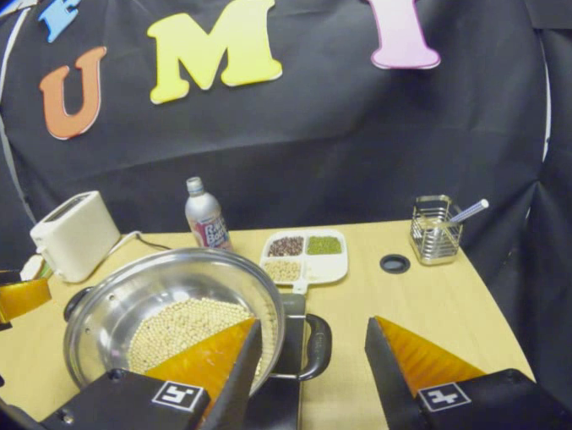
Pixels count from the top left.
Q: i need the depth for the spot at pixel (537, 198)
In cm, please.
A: 53.3 centimetres.
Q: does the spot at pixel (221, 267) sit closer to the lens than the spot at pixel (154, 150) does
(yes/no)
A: Yes.
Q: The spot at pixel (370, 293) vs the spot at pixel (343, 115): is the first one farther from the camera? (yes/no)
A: No.
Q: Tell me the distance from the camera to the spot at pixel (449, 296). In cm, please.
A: 33.5 centimetres.
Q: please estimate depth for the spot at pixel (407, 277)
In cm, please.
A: 39.4 centimetres.
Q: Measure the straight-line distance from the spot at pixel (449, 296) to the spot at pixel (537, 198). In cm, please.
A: 56.1 centimetres.
